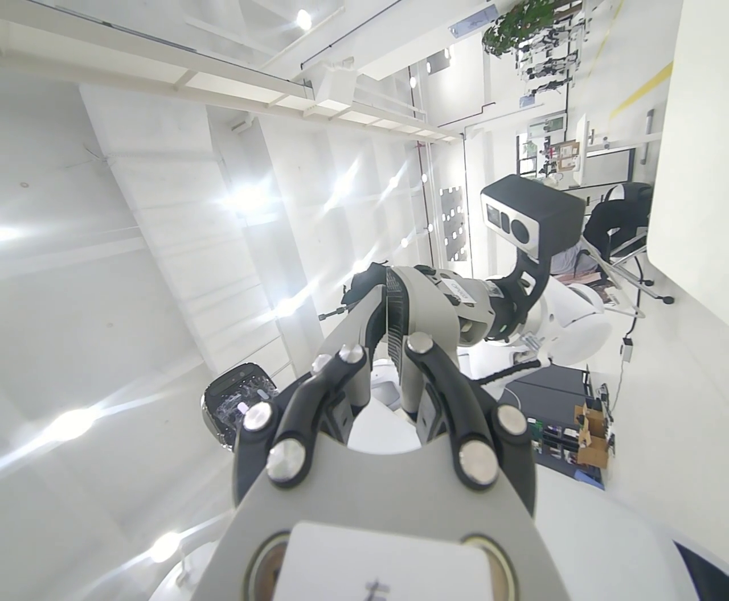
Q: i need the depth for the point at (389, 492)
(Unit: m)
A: 0.052 m.
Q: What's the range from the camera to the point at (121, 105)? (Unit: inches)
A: 136.7 in.
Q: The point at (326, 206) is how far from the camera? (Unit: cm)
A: 557.4 cm.
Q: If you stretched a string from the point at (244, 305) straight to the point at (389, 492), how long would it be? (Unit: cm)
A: 547.5 cm.
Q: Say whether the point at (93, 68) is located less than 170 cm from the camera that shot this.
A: No.
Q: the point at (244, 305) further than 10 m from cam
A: No.
